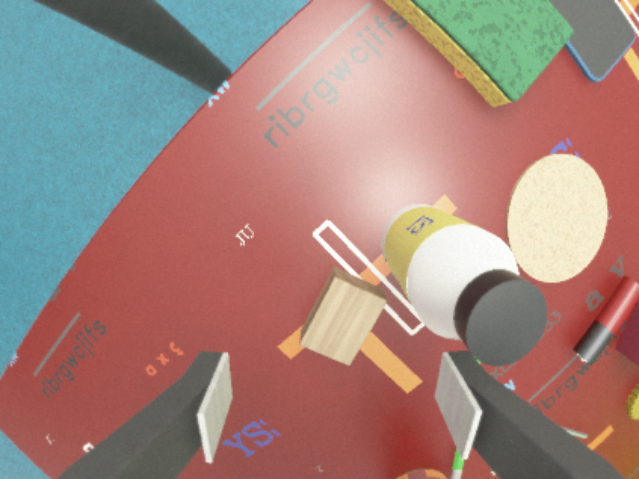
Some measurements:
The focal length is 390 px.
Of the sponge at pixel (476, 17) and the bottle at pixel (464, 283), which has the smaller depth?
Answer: the bottle
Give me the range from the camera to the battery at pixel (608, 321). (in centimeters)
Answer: 23.1 centimeters
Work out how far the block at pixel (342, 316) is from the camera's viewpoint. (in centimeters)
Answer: 22.2 centimeters
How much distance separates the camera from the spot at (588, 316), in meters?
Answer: 0.248 meters
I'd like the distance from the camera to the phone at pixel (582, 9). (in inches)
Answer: 7.6 inches
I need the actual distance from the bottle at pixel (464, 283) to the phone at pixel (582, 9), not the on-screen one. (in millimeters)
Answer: 229 millimeters
